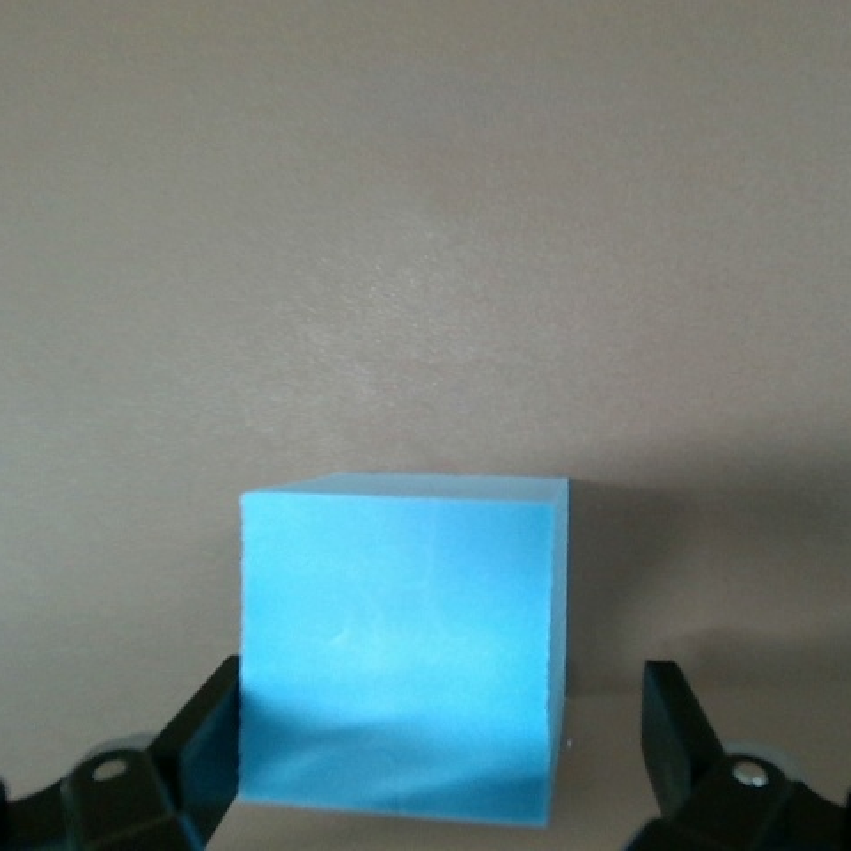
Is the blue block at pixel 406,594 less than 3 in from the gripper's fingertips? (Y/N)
Y

